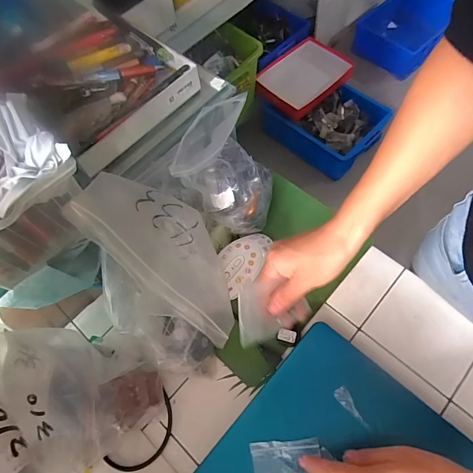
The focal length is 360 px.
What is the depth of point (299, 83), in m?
1.366
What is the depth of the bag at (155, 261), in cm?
36.5
